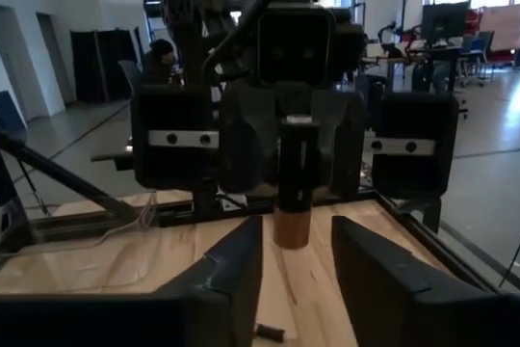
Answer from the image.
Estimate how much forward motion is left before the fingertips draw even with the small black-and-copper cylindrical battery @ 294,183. 0.6 cm
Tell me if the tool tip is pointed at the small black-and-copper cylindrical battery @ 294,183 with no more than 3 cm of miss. yes
